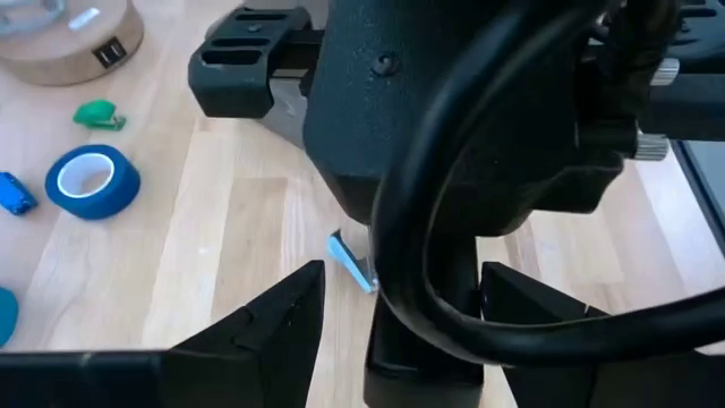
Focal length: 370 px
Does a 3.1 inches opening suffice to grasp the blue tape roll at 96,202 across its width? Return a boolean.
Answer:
true
